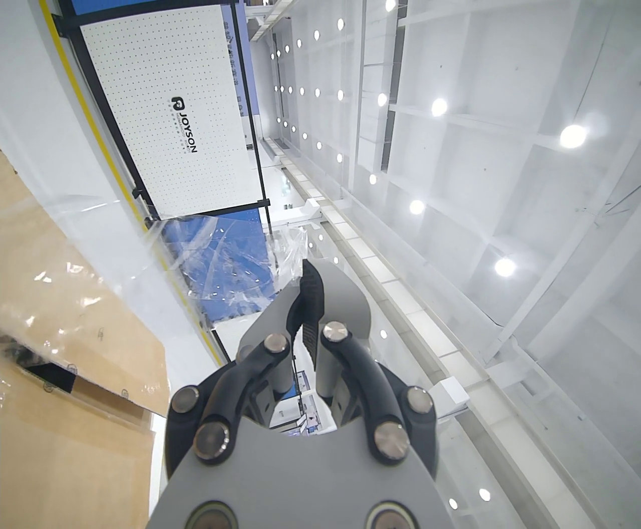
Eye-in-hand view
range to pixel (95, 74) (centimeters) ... 154.7
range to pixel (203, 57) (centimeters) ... 165.7
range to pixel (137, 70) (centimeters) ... 160.2
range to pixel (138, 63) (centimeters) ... 157.9
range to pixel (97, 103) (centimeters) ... 165.0
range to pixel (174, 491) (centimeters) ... 4.9
